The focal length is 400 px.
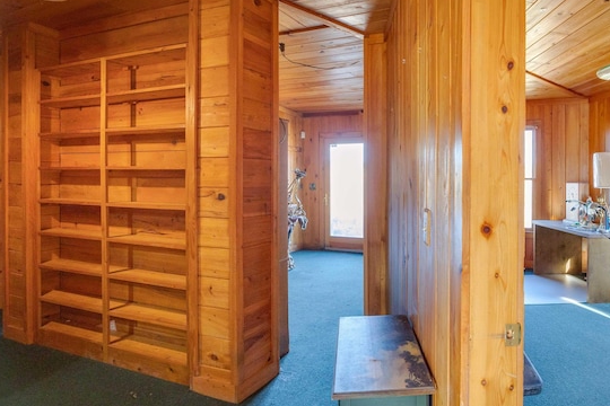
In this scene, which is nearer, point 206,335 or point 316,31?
point 206,335

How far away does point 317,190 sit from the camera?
7648 mm

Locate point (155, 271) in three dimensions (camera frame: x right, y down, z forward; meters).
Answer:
(-1.07, 0.49, 2.85)

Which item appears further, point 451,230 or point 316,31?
point 316,31

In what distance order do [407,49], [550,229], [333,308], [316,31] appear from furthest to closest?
[550,229], [333,308], [316,31], [407,49]

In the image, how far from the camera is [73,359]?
113 inches

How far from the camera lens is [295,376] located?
2687 millimetres

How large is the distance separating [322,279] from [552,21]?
12.2 ft

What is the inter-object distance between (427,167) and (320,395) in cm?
161

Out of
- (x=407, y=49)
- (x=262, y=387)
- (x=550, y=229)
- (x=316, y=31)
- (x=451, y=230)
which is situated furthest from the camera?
(x=550, y=229)

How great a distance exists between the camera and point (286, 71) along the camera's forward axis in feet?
15.3

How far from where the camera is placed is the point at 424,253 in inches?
66.5

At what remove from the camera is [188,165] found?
94.4 inches

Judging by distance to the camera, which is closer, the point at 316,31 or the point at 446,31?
the point at 446,31

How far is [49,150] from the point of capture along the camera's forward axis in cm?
315

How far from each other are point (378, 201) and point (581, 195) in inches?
155

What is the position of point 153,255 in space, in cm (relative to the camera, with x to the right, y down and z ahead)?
(-110, 38, 286)

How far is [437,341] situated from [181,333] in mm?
1916

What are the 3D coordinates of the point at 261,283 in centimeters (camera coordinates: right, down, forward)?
(-28, 52, 256)

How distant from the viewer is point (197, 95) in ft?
7.81

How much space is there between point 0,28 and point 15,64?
0.37 metres

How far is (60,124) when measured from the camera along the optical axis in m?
3.21

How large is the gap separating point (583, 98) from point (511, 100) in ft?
18.5
